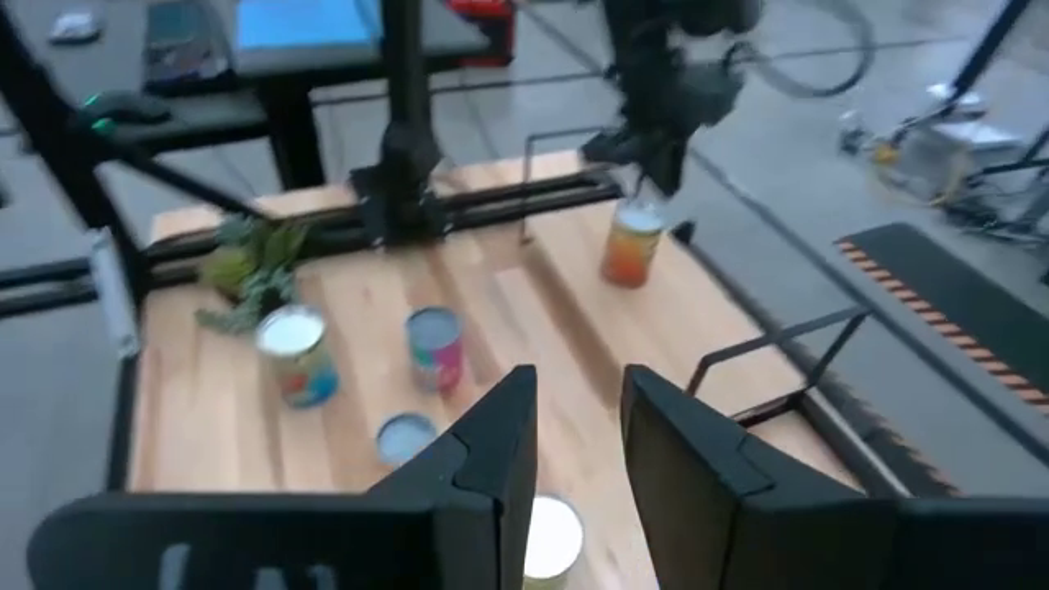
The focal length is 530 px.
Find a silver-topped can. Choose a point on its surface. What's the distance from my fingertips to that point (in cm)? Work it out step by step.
Where the fingertips would meet: at (586, 386), depth ≈ 10.9 cm
Silver-topped can: at (289, 333), depth ≈ 55.3 cm
Forward = object depth - fingertip depth = 55.3 - 10.9 = 44.4 cm
Right of the fingertips ≈ -26.8 cm
Down from the fingertips ≈ 2.1 cm
Total distance = sqrt(forward^2 + right^2 + down^2) = sqrt(44.4^2 + (-26.8)^2 + 2.1^2) = 51.9 cm
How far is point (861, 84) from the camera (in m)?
3.64
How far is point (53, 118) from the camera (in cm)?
54.1
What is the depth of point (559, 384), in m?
0.66
